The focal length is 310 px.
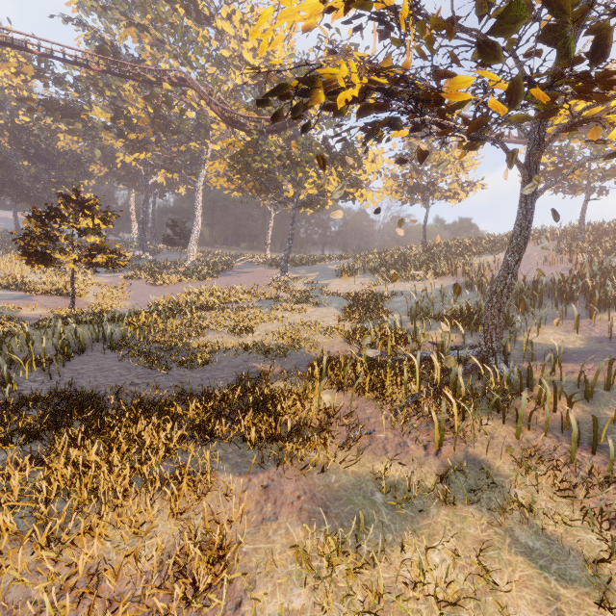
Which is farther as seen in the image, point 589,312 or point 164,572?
point 589,312

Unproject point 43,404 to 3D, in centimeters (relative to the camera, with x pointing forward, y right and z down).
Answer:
(848, -727, 266)

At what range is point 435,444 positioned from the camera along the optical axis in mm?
6250

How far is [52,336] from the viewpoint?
13.0 m

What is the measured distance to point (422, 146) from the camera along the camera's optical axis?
5.09 meters

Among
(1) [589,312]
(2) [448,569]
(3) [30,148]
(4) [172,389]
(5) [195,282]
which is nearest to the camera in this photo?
(2) [448,569]

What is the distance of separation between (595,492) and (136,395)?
1047 centimetres

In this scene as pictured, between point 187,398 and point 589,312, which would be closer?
point 187,398

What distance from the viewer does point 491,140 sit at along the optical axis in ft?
20.9

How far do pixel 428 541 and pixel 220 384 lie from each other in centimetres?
676

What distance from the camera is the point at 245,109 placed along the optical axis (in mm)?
26969

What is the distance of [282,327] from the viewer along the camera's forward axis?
1416 cm

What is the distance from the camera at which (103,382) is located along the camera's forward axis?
9.74 metres

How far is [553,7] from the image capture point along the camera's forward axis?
321cm

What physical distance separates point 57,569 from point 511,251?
10.7m

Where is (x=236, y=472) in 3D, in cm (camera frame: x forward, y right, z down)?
(593, -138, 316)

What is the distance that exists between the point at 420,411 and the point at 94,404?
8.01m

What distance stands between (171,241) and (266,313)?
108ft

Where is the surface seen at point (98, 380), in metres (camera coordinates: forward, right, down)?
(9.88, -6.72, 2.33)

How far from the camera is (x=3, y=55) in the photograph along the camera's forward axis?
4719cm

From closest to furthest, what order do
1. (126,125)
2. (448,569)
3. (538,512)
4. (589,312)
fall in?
(448,569) < (538,512) < (589,312) < (126,125)

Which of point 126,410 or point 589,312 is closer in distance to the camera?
point 126,410

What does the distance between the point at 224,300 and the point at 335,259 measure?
22.4 metres
